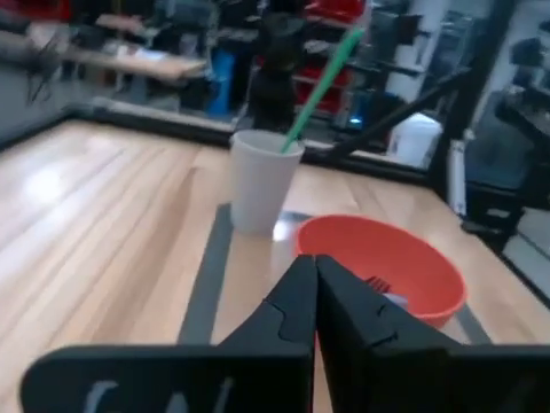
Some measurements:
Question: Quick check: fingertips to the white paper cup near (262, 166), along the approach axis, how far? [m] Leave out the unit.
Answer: 0.304

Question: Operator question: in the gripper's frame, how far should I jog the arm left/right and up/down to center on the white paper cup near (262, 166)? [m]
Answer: left 0.033 and down 0.039

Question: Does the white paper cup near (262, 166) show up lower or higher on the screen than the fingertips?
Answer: higher

